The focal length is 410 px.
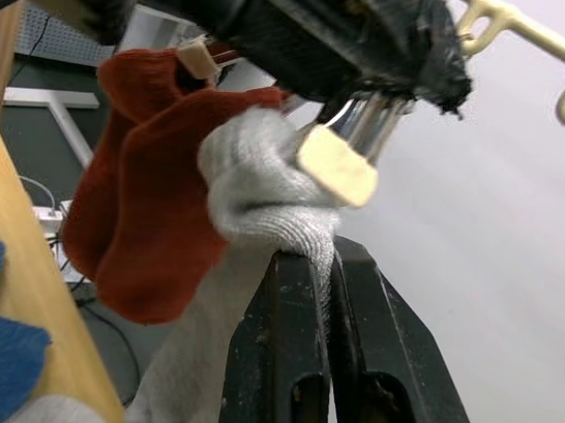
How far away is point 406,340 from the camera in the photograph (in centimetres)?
6.6

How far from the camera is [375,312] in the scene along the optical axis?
6.8cm

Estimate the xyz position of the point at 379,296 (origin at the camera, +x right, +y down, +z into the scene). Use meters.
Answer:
(0.017, 0.015, 0.071)

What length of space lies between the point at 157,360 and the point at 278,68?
0.355 ft

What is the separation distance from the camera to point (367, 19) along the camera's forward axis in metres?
0.080

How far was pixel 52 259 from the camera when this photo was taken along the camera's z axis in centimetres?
26.9

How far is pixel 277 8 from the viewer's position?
8.0 centimetres

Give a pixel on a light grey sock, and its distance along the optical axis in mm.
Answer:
(259, 182), 82 mm

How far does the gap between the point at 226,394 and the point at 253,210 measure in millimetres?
36

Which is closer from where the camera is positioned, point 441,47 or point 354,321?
point 354,321

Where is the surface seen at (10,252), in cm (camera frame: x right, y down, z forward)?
(-17.4, 2.7, 25.5)

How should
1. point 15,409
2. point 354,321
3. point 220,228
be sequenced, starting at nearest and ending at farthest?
point 354,321
point 220,228
point 15,409

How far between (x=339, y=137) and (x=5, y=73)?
0.446 meters

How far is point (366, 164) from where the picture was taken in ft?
0.294

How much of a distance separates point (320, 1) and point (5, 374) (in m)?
0.232

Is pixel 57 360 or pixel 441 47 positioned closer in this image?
pixel 441 47

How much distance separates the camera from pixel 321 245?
0.258 ft

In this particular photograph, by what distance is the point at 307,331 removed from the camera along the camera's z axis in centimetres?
6.4
